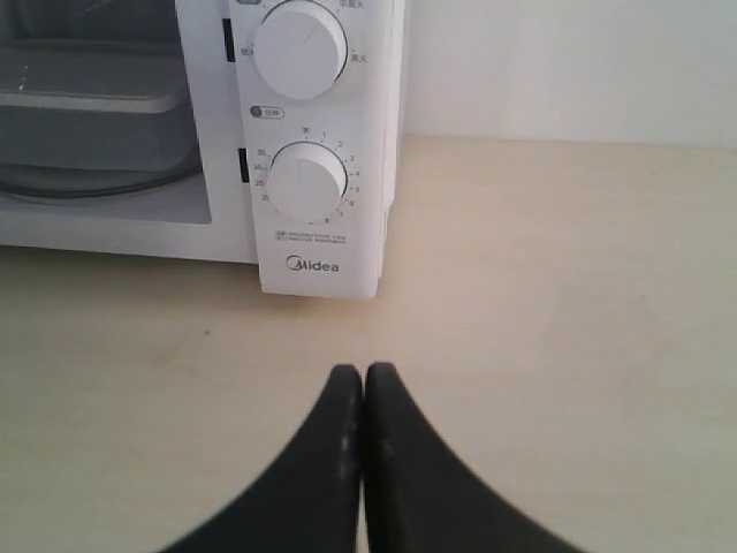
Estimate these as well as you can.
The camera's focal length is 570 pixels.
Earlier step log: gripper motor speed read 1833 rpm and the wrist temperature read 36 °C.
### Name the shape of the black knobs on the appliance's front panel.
The knobs are white, and round.

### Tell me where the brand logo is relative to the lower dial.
Below the lower dial.

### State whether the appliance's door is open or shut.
The appliance's door is shut.

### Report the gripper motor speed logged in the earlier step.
The logged gripper motor speed was 1833 rpm.

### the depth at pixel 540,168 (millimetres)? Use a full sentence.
In this image, the depth of pixel 540,168 is roughly 619mm.

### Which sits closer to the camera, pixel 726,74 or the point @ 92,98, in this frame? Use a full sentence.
Looking at pixel 726,74 and the point @ 92,98, what sits nearer the lens is the point @ 92,98.

